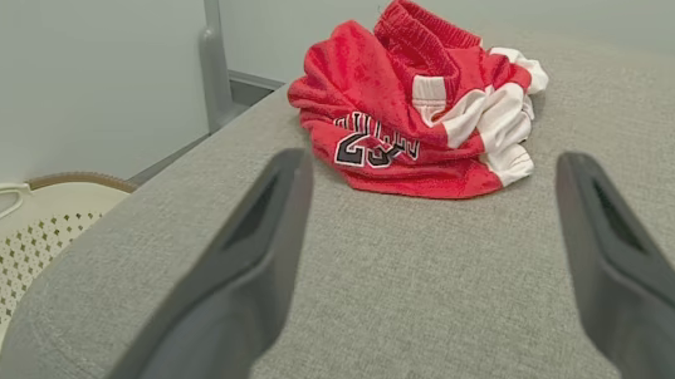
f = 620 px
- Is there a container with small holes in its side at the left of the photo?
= Yes, there is.
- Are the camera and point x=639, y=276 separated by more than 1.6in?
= Yes
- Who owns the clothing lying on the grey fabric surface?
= The photo can't show who owns it.
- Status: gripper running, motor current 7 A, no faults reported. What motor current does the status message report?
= 7 A
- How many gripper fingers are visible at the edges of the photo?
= Two fingers
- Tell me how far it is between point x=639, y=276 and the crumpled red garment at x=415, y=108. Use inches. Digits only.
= 11.4
